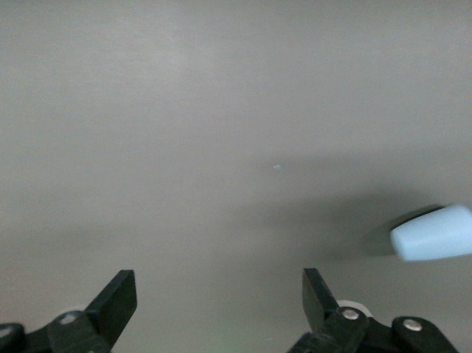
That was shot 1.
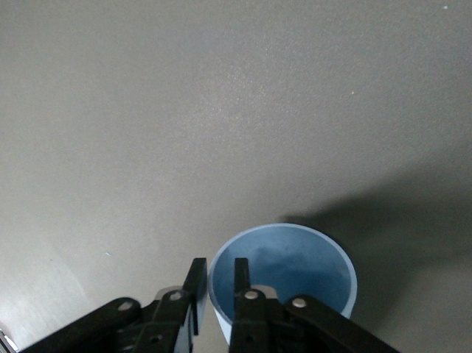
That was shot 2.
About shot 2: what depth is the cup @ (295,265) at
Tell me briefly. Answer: About 18.7cm from the camera.
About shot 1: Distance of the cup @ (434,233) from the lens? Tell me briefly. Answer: Roughly 43.1cm.
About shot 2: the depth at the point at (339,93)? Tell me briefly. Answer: About 15.3cm.
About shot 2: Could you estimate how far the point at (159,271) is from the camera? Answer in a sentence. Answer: That's 30.9cm.
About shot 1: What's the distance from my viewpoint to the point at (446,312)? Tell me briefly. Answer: About 53.7cm from the camera.
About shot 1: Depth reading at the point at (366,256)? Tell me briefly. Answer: Around 51.1cm.
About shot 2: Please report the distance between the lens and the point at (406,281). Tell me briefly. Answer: Roughly 17.0cm.
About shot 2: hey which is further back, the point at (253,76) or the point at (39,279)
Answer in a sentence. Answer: It would be the point at (39,279).
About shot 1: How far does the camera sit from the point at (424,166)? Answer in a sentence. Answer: It's about 46.6cm away.
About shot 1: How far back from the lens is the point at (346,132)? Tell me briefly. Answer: About 45.5cm from the camera.
